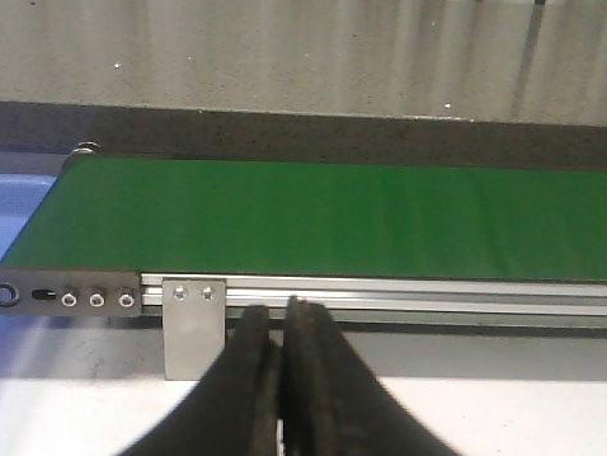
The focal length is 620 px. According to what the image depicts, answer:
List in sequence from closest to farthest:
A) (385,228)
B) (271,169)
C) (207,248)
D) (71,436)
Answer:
(71,436) < (207,248) < (385,228) < (271,169)

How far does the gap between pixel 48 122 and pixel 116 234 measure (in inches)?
7.04

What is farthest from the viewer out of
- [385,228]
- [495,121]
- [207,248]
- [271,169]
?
[495,121]

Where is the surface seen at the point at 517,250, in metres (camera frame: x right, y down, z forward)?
(0.125, 0.013, 0.370)

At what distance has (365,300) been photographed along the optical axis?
340 mm

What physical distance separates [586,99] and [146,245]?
425mm

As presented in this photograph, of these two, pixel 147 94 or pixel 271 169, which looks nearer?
pixel 271 169

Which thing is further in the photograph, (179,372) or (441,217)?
(441,217)

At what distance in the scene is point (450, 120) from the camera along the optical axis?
0.502 meters

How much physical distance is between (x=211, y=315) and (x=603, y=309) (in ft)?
0.709

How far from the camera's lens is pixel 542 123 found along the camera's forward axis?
19.94 inches

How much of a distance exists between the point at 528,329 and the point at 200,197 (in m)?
0.234

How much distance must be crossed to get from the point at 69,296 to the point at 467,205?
256 mm

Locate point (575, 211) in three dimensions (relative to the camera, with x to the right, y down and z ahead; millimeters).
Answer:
(180, -11, 420)

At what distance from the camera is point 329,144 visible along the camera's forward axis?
507 millimetres

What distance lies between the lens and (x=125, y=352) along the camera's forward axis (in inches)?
14.69

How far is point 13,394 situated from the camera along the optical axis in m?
0.337

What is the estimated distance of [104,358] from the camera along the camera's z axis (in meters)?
0.366

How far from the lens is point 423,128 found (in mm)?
504

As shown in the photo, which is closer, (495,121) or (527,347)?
(527,347)

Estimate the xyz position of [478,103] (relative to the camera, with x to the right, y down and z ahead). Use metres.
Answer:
(0.151, -0.108, 0.541)

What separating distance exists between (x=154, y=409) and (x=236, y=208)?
0.427 feet

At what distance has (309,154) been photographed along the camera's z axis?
51.1 centimetres
